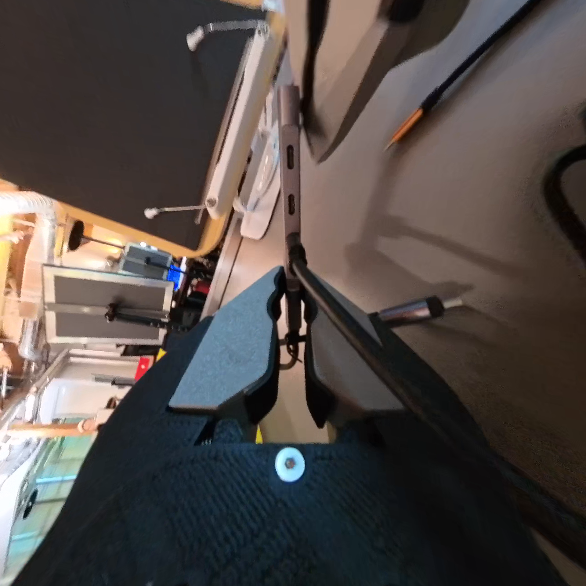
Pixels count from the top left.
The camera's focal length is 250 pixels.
How much distance separates the camera from the surface at x=560, y=207? -> about 9.3 centimetres
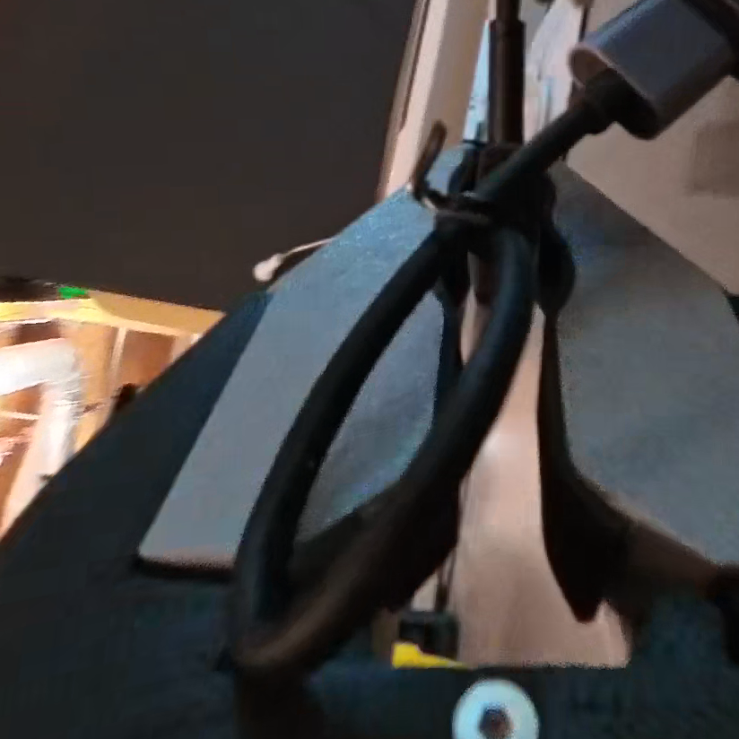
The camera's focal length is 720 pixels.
How much distance separates the camera from the surface at x=545, y=209? -> about 10.3 centimetres
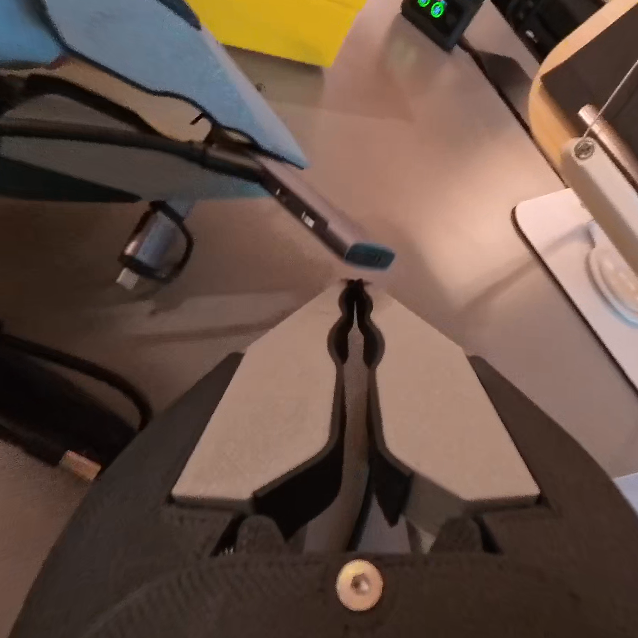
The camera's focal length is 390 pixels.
How much distance separates the camera from the surface at x=209, y=158? -> about 14.9 centimetres
